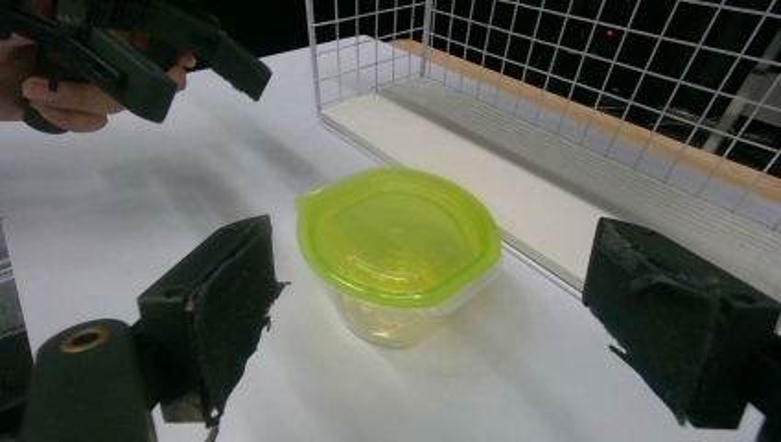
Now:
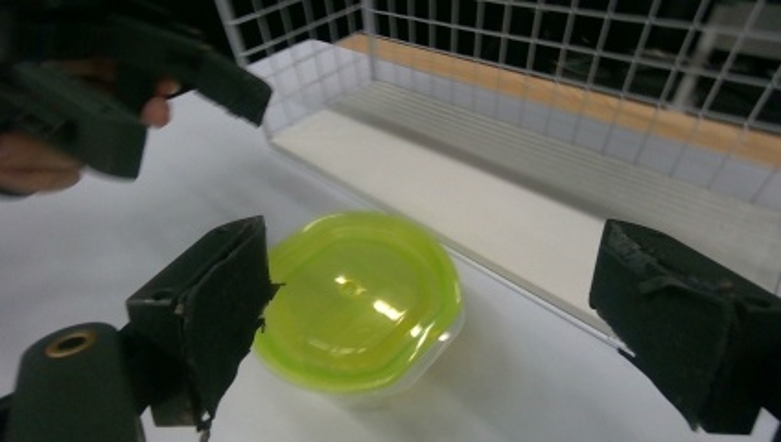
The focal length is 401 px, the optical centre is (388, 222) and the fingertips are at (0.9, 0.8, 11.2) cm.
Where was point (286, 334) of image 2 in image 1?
[333, 254]
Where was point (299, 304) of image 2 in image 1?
[346, 231]
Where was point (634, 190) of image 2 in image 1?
[661, 204]
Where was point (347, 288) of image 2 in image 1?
[391, 229]
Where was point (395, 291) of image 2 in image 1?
[435, 239]
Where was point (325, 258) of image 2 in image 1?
[373, 203]
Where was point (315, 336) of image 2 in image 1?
[359, 261]
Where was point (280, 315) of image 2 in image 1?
[329, 235]
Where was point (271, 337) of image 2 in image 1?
[320, 253]
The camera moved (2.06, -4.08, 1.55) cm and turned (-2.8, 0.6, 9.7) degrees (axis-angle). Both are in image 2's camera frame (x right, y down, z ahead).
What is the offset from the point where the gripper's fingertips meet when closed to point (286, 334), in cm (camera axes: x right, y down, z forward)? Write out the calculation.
In image 1: (333, 254)
Lens distortion: small
With the camera's turn undone = (333, 254) rotated by (2.8, -0.6, -9.7) degrees = (333, 244)
Shift in y = 244 - 334 = -90 px
Pixels from centre = 244 - 222 = 22 px
Depth = (focal length * move down - pixels from centre * move ahead) / shift = (401 * (-4.08) - 22 * 1.55) / (-90) = (-1636.08 - 34.1) / (-90) = -1670.18 / (-90) = 18.6 cm
Right of the camera = (x - centre x) * depth / focal length = (286 - 388) * 18.6 / 401 = -4.7 cm
Down from the camera = (y - centre y) * depth / focal length = (334 - 222) * 18.6 / 401 = 5.2 cm
Offset = (right, down, depth) - fingertips = (-4.7, 5.2, 18.6) - (0.9, 0.8, 11.2) = (-5.6, 4.4, 7.4) cm
Between the fingers? no
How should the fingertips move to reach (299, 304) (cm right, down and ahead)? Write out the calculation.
In image 1: (346, 231)
Lens distortion: small
With the camera's turn undone = (346, 231) rotated by (2.8, -0.6, -9.7) degrees = (342, 219)
Shift in y = 219 - 304 = -85 px
Pixels from centre = 219 - 222 = -3 px
Depth = (focal length * move down - pixels from centre * move ahead) / shift = (401 * (-4.08) - (-3) * 1.55) / (-85) = (-1636.08 - (-4.65)) / (-85) = -1631.43 / (-85) = 19.2 cm
Right of the camera = (x - centre x) * depth / focal length = (299 - 388) * 19.2 / 401 = -4.3 cm
Down from the camera = (y - centre y) * depth / focal length = (304 - 222) * 19.2 / 401 = 3.9 cm
Offset = (right, down, depth) - fingertips = (-4.3, 3.9, 19.2) - (0.9, 0.8, 11.2) = (-5.2, 3.1, 8.0) cm
Between the fingers? no
